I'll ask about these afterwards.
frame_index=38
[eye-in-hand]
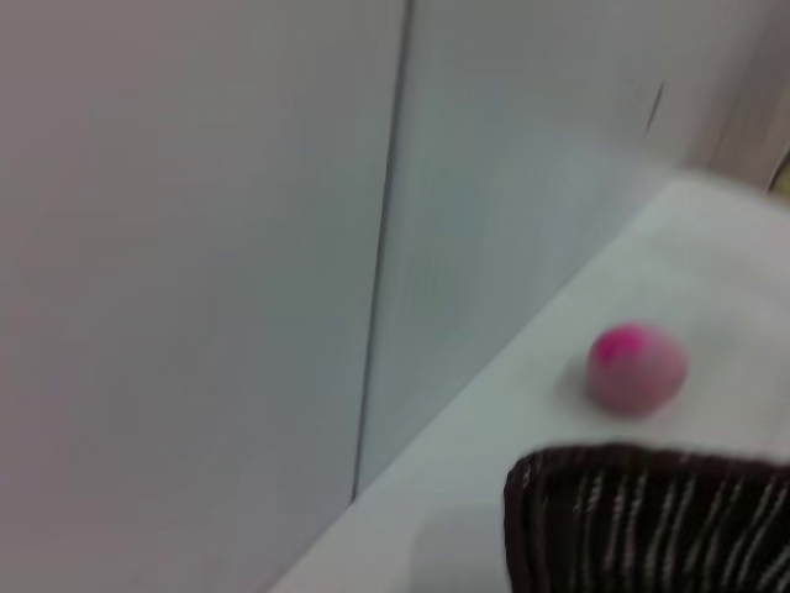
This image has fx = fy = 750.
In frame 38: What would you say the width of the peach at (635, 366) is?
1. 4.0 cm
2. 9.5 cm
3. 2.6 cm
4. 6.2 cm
4
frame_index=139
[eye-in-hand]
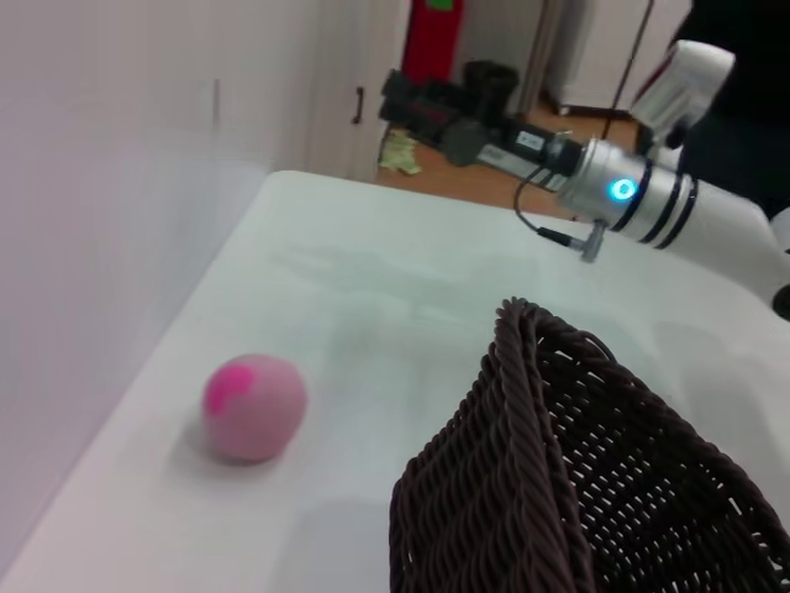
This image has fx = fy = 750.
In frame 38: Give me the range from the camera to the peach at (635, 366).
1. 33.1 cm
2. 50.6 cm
2
